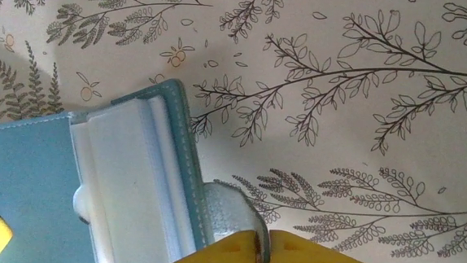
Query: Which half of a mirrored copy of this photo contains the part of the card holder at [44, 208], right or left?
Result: right
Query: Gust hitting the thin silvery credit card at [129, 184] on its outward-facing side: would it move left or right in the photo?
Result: right
